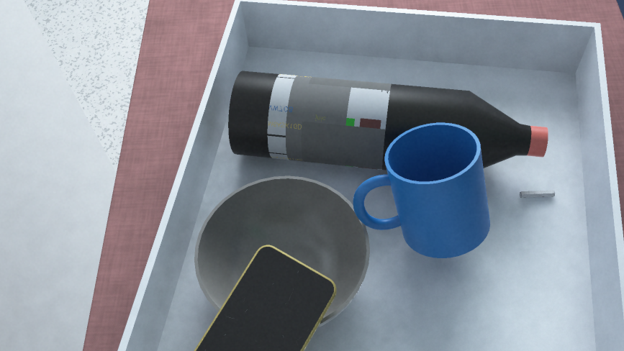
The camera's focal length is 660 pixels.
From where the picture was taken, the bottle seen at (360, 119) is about 63 cm away.
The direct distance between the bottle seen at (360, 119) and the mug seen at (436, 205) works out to 13 cm.
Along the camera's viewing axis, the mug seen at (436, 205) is 54 cm out.
